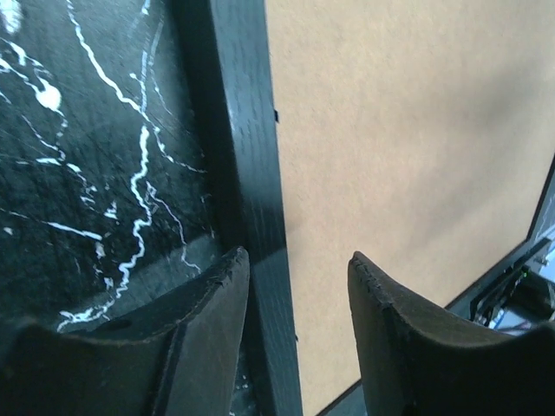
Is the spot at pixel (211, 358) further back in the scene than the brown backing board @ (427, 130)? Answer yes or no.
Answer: No
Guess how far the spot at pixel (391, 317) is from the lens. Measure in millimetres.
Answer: Somewhere near 79 millimetres.
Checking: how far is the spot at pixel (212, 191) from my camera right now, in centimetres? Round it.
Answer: Somewhere near 16 centimetres.
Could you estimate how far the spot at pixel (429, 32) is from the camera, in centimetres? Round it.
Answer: Somewhere near 17 centimetres.
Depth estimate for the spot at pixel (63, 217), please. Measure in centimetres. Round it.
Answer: Maybe 13 centimetres.
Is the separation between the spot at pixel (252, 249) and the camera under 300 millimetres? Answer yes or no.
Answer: Yes
